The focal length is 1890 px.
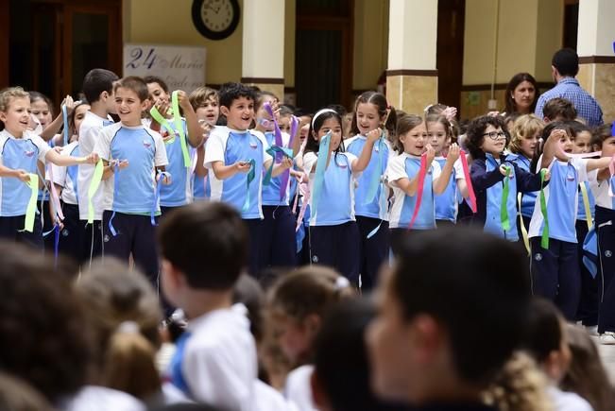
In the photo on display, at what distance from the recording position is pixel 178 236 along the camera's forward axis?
194 inches

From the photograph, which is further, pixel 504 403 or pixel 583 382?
pixel 583 382

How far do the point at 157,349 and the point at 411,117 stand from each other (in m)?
9.22

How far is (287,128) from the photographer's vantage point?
644 inches

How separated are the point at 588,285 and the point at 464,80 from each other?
13.6 meters

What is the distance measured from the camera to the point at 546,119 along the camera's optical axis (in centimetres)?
1473

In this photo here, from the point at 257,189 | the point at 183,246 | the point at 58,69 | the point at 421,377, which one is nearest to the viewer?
the point at 421,377

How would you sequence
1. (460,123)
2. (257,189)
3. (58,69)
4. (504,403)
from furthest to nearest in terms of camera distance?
1. (58,69)
2. (460,123)
3. (257,189)
4. (504,403)

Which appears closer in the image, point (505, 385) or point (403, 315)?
point (403, 315)

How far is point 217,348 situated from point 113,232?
8309 mm

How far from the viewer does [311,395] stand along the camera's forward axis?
4.67 meters

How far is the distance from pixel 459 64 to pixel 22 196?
15753 millimetres

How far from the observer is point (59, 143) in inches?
616

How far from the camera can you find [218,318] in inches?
187

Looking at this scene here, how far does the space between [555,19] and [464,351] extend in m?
22.6

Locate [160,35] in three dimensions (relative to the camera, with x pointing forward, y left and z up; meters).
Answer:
(27.47, 2.14, 2.47)

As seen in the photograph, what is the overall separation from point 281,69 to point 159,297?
31.4ft

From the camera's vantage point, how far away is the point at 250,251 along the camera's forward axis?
43.7 feet

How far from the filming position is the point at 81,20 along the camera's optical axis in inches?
1108

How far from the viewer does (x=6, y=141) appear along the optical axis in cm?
1337

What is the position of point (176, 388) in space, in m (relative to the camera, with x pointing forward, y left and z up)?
(4.63, 0.32, -0.45)

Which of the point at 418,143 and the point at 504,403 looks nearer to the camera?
the point at 504,403

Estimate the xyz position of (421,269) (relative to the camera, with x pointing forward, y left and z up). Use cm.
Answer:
(293, -18, -10)
